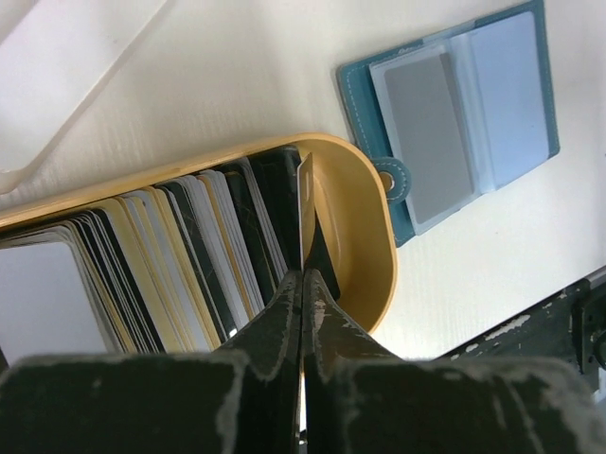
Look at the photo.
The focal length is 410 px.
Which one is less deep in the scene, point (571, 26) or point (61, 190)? point (61, 190)
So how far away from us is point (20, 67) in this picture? around 0.14 m
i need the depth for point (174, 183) around 0.15 m
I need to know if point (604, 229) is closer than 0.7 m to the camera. yes
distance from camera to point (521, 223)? around 0.29 m
